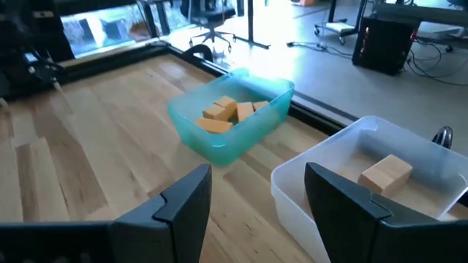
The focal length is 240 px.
* **the plain tan block located at (384,177) offset from gripper (L/R):** right: 15.9 cm
* **the plain tan block located at (384,177) forward separation from fingertips along the gripper's axis:** 14.4 cm
* **hand-cam up/down offset from the tool axis to the plain tan block located at (384,177):** down: 9.1 cm
* **TCP lateral offset to the teal bin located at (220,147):** left: 3.5 cm
* **jaw tips to the teal bin forward along the gripper's pointing direction:** 19.0 cm
